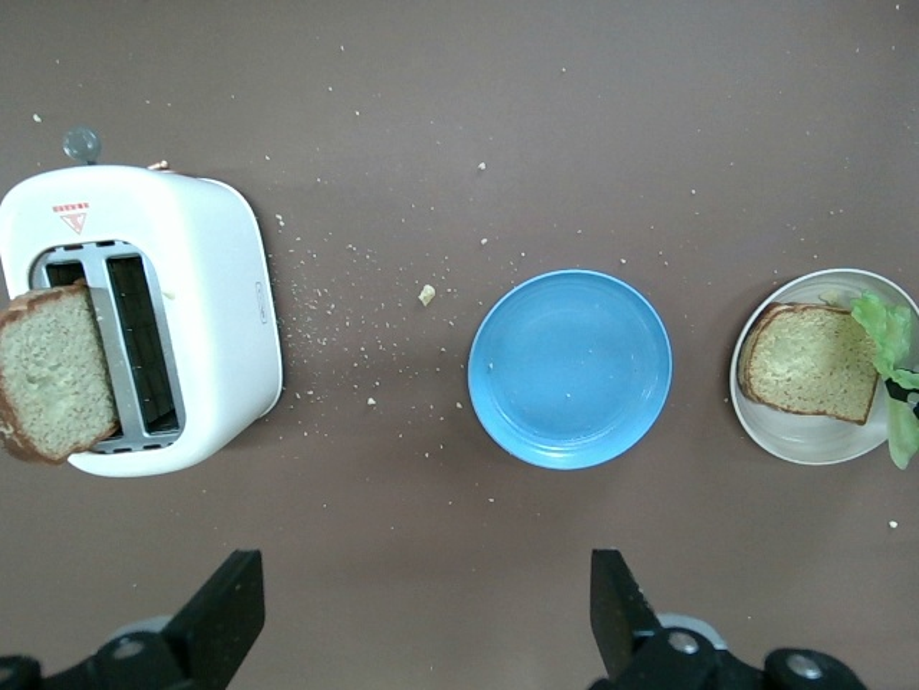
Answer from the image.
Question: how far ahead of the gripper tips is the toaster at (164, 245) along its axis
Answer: 8.6 inches

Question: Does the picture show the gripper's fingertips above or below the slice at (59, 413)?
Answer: below

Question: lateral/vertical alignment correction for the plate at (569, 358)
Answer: 4.5 inches to the right, then 0.8 inches up

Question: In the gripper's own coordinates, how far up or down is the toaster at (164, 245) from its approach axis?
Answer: 4.5 inches up

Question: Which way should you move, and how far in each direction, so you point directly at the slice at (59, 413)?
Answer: 9.9 inches to the left, then 0.2 inches up

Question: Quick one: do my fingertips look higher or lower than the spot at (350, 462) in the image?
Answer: lower

